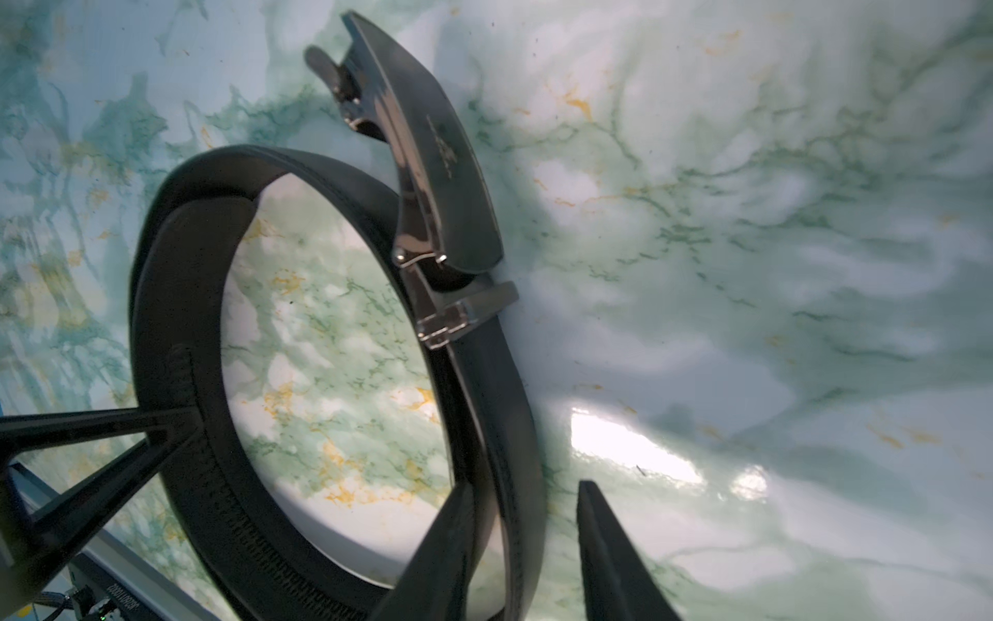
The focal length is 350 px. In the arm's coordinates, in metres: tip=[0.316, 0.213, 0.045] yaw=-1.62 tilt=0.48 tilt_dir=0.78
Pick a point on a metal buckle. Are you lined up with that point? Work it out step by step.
Metal buckle: pixel (388, 93)
Spot straight below the gripper: (537, 459)
Offset right in the image: about -0.034 m
Offset up in the image: about 0.100 m
Image right, in the arm's axes = (cos(yaw), sin(yaw)) = (cos(-1.62), sin(-1.62)) = (-0.049, -0.999)
Image up, in the arm's axes = (-sin(yaw), cos(yaw)) = (0.999, -0.049)
Move = offset right * image right + offset up * image up = -0.034 * (-0.049, -0.999) + 0.100 * (0.999, -0.049) = (0.102, 0.029) m
Goal = tip + move = (0.316, 0.213) + (0.102, 0.029) = (0.418, 0.242) m
Distance to move = sqrt(0.102^2 + 0.029^2) = 0.106 m
Lined up (within 0.02 m)? 0.106 >= 0.02, so no
